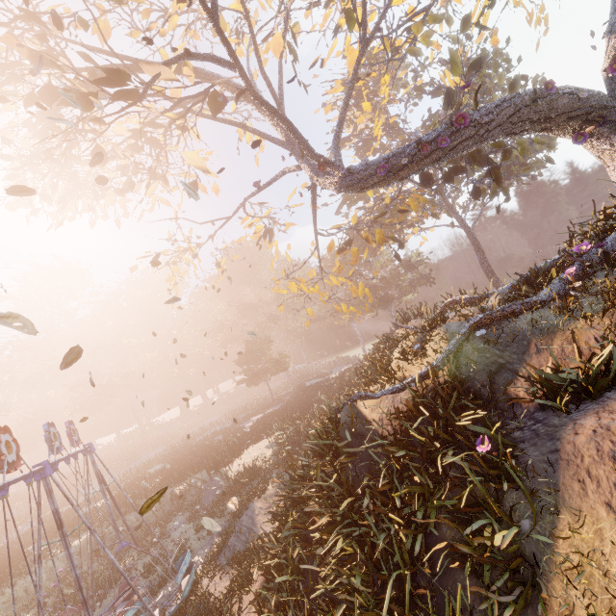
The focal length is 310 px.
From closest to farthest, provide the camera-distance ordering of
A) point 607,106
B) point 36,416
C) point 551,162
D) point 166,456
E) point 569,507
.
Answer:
1. point 569,507
2. point 607,106
3. point 551,162
4. point 166,456
5. point 36,416

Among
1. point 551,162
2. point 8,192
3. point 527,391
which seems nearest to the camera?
point 8,192

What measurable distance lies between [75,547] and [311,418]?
16.1 m

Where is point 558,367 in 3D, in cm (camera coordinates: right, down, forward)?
(468, 110, 575)

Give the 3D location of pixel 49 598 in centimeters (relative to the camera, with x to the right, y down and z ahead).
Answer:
(-1289, 1448, 1537)

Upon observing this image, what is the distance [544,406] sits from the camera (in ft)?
19.7

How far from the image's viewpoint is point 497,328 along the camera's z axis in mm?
7945

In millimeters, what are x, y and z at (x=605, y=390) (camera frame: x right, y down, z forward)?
(5006, 1383, 5176)

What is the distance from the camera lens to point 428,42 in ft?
42.8

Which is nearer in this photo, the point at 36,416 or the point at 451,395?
the point at 451,395

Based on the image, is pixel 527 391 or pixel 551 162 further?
pixel 551 162

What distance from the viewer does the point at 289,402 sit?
113ft

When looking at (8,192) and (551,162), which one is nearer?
(8,192)

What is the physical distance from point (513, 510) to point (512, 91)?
14.2 metres

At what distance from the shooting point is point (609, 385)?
17.7ft

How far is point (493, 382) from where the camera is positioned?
282 inches

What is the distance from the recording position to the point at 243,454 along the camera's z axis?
22.0 m

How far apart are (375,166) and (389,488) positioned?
351 inches

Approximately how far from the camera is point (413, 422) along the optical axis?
7.22m

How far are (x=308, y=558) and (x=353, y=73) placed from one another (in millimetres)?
15881

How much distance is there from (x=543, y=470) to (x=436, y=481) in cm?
202

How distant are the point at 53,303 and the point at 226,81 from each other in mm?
67062

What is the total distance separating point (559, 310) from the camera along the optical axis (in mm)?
6965
